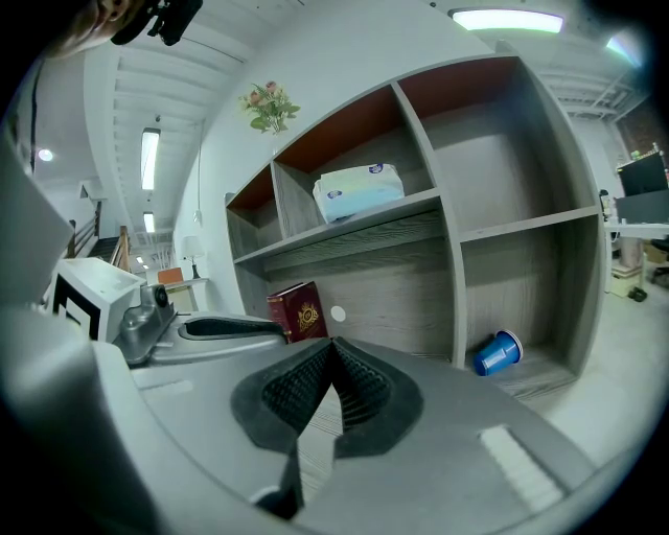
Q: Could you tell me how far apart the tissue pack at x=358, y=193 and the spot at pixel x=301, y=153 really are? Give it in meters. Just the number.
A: 0.225
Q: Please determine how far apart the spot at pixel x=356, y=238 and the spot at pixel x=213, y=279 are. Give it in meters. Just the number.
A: 1.259
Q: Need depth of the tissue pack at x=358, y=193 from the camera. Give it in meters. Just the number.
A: 0.237
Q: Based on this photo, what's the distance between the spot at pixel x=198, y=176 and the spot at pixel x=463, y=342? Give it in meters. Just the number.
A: 2.076
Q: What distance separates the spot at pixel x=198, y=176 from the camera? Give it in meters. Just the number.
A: 1.163
